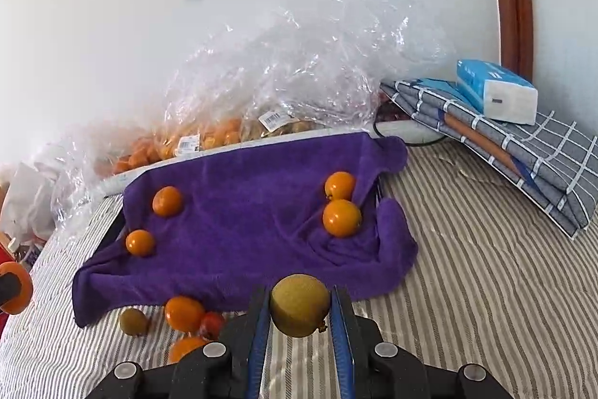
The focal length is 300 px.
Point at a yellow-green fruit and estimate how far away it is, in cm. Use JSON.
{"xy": [300, 300], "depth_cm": 10.5}
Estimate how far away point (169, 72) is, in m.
0.463
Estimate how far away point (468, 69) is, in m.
0.350
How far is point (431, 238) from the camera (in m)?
0.253
